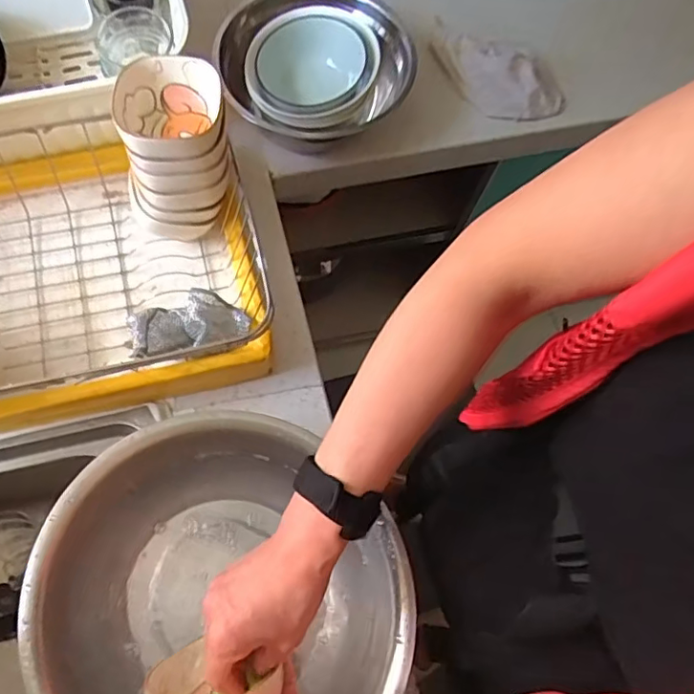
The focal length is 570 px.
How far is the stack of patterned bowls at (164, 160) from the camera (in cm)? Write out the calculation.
Opposite edges: (162, 55), (185, 241)
Physical span ≈ 18.6 cm
Span in pixels = √((185 − 162)² + (241 − 55)²) = 187 px
Depth = focal length × physical span ÷ span in pixels = 570 × 18.6 ÷ 187 = 56.7 cm
